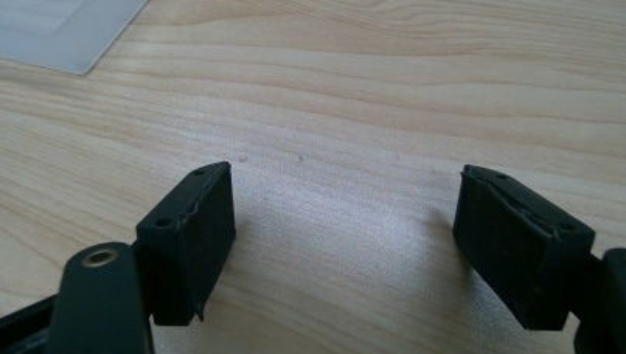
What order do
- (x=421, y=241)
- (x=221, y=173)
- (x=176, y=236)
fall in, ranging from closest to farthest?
1. (x=176, y=236)
2. (x=221, y=173)
3. (x=421, y=241)

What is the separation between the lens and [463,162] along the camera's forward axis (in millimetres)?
117

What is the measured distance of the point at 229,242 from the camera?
9.7 centimetres

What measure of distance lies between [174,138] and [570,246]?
118 millimetres

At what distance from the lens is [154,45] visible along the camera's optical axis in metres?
0.145

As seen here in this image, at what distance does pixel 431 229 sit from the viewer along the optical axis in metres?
0.107

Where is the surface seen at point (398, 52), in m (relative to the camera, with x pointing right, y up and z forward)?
(0.036, 0.053, 0.142)

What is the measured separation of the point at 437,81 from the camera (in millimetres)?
135

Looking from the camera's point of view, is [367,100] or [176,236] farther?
[367,100]

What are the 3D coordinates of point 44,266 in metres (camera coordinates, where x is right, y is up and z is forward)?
(-0.081, -0.027, 0.102)

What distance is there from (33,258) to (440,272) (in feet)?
0.404

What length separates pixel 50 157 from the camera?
4.69 inches

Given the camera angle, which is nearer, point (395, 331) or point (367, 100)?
point (395, 331)

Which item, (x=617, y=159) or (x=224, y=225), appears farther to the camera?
(x=617, y=159)

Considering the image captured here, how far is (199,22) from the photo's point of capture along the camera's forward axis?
15.1 cm

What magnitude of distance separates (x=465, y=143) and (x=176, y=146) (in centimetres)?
10.4

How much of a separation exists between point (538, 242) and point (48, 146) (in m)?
0.151

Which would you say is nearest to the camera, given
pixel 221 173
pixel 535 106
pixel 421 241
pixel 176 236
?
pixel 176 236

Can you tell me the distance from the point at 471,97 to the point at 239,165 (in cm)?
9.3

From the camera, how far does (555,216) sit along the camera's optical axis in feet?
0.212

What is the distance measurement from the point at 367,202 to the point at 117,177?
8.5 centimetres

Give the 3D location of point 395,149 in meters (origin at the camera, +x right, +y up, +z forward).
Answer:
(0.029, 0.010, 0.120)

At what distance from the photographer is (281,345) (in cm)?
9.2
